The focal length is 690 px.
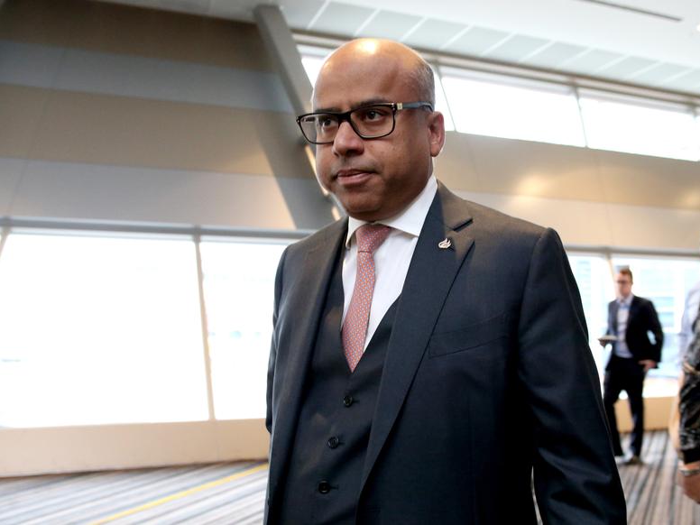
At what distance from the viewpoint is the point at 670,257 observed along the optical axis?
9500mm

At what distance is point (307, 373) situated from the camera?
1.36 meters

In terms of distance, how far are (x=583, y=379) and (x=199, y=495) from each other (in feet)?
15.4

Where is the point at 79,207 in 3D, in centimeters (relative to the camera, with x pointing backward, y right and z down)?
(-651, -254, -52)

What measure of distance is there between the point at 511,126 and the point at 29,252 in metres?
5.78

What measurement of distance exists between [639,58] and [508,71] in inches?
64.9

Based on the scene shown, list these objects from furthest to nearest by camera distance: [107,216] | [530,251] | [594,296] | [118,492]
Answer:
1. [594,296]
2. [107,216]
3. [118,492]
4. [530,251]

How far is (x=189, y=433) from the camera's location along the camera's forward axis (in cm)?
671

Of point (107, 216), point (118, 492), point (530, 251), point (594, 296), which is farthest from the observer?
point (594, 296)

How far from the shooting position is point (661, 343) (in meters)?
6.01

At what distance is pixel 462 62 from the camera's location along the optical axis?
8.64 metres

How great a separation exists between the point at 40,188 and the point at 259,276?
2.31m

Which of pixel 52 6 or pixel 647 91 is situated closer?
pixel 52 6

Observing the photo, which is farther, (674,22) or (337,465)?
(674,22)

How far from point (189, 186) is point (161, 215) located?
41 cm

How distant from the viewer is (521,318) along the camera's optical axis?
1.22m

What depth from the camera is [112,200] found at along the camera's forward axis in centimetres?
662

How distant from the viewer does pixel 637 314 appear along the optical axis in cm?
606

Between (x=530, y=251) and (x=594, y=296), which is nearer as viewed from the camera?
(x=530, y=251)

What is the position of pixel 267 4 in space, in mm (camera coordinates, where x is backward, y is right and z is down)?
(-7145, -851, -2664)

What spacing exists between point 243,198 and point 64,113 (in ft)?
6.19

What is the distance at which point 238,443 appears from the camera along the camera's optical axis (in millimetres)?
6859

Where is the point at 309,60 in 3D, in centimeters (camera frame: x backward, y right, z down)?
(-806, -47, -235)
